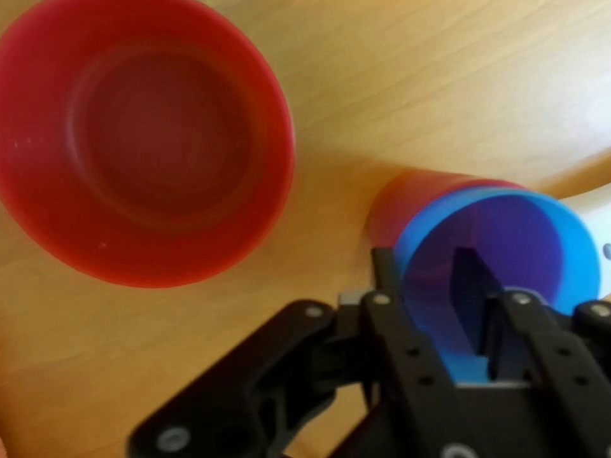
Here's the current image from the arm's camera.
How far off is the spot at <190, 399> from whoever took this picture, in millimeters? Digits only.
91

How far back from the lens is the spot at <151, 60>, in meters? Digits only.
0.224

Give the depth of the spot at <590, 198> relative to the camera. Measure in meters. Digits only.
0.236

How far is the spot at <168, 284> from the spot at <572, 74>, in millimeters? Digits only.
227

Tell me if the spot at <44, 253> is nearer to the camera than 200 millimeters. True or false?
false

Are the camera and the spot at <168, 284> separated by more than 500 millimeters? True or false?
false

